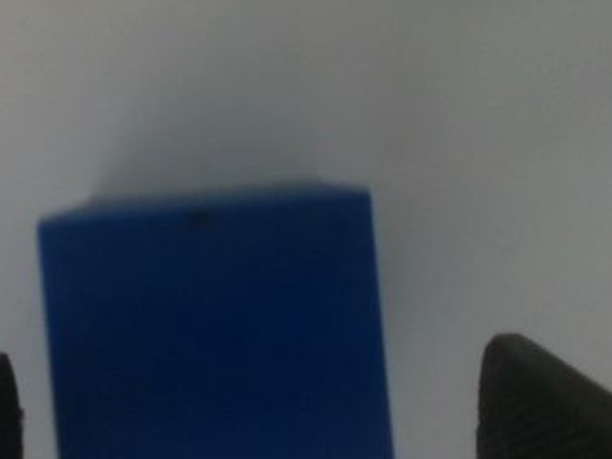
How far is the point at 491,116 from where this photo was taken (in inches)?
6.83

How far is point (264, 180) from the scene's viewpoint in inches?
6.70

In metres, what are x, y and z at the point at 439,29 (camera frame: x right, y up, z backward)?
(0.029, 0.044, -0.170)

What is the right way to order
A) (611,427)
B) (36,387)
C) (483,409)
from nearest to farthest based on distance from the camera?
(611,427) → (483,409) → (36,387)

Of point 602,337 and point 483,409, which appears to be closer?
point 483,409

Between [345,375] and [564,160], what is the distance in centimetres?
7.8

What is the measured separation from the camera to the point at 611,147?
0.583 feet

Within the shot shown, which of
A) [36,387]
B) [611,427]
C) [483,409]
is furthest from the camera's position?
[36,387]

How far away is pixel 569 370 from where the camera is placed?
0.108m

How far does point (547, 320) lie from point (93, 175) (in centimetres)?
10.8

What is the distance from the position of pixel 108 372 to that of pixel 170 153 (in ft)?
0.191

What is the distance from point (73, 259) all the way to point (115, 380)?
0.071ft

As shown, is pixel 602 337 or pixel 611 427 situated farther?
pixel 602 337

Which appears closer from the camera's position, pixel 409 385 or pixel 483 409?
pixel 483 409

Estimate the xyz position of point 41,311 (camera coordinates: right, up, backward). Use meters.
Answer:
(-0.060, -0.019, -0.169)

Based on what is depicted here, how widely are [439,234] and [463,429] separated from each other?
46 millimetres

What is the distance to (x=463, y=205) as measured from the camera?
17.6 cm

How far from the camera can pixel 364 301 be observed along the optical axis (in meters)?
0.134

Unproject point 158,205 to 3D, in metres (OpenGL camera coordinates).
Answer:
(-0.030, 0.005, -0.154)

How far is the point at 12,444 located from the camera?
4.47 inches

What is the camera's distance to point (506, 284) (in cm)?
17.9

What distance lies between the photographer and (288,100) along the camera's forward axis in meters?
0.168

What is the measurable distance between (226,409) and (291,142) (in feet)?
0.214
